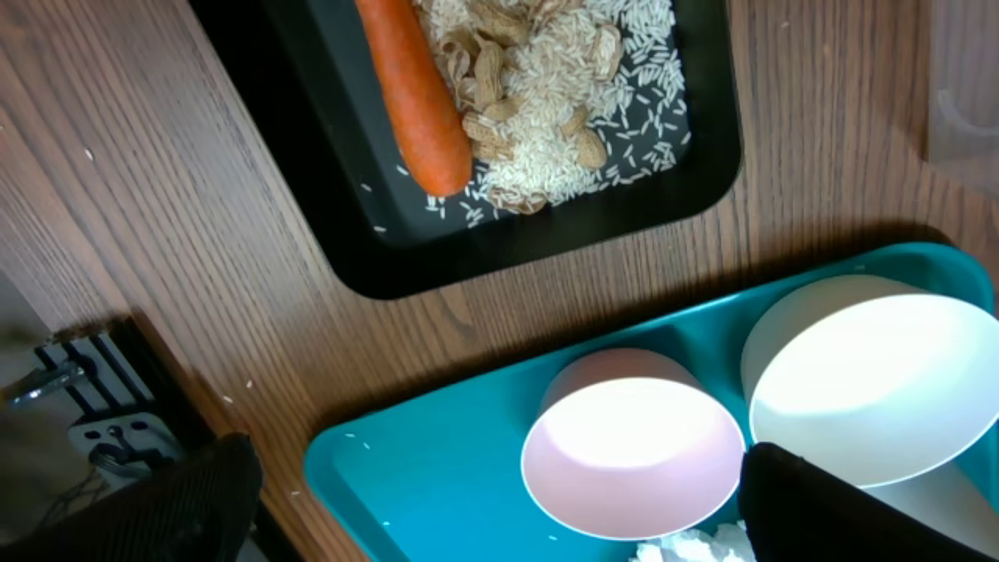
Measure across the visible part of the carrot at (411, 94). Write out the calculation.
True span ≈ 2.6 cm
Edge pixels: (386, 103), (444, 83)
Span in pixels = √((444 − 386)² + (103 − 83)²) = 61 px
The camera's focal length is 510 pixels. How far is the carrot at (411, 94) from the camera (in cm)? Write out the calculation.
Distance = focal length × true span ÷ span in pixels = 510 × 2.6 ÷ 61 = 21.7 cm
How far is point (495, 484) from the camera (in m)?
0.353
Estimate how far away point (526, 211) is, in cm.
25.8
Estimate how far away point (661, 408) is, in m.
0.309
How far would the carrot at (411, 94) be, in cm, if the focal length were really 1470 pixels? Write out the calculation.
Distance = focal length × true span ÷ span in pixels = 1470 × 2.6 ÷ 61 = 62.7 cm
